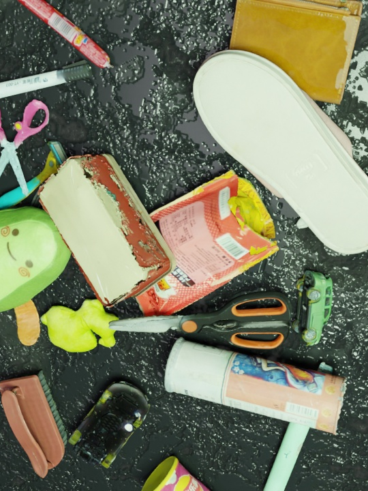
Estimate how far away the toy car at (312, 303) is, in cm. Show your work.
Opposite edges: (316, 271), (309, 345)
Actual size parallel to the image plane ~ 9.0 cm
Size in the image = sqrt((316 - 309)**2 + (345 - 271)**2) = 74 px
Focal length ~ 630 px
Distance = focal length * actual size / size in the image = 630 * 9.0 / 74 = 76.6 cm
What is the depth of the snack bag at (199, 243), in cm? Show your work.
Opposite edges: (136, 300), (273, 223)
Actual size parallel to the image plane ~ 19.0 cm
Size in the image = sqrt((273 - 136)**2 + (300 - 223)**2) = 157 px
Distance = focal length * actual size / size in the image = 630 * 19.0 / 157 = 76.2 cm
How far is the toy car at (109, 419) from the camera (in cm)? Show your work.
Opposite edges: (137, 388), (84, 458)
Actual size parallel to the image plane ~ 12.3 cm
Size in the image = sqrt((137 - 84)**2 + (458 - 388)**2) = 88 px
Distance = focal length * actual size / size in the image = 630 * 12.3 / 88 = 88.1 cm
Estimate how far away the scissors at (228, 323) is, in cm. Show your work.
Opposite edges: (109, 326), (291, 313)
Actual size parallel to the image plane ~ 22.5 cm
Size in the image = sqrt((291 - 109)**2 + (326 - 313)**2) = 182 px
Distance = focal length * actual size / size in the image = 630 * 22.5 / 182 = 77.9 cm
